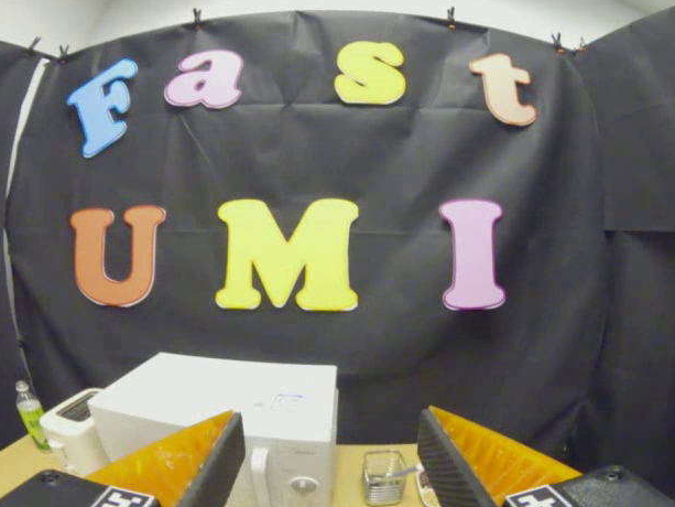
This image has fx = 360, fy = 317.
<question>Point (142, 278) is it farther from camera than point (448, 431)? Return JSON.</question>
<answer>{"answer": true}</answer>
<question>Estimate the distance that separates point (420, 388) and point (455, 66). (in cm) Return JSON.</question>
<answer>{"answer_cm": 105.0}</answer>
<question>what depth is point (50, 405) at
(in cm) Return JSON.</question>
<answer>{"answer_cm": 61.6}</answer>
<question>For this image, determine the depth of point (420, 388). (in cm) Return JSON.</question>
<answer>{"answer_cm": 84.8}</answer>
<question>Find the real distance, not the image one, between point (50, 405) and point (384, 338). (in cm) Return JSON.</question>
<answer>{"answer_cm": 94.8}</answer>
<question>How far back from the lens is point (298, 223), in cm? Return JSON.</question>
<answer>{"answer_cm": 88.0}</answer>
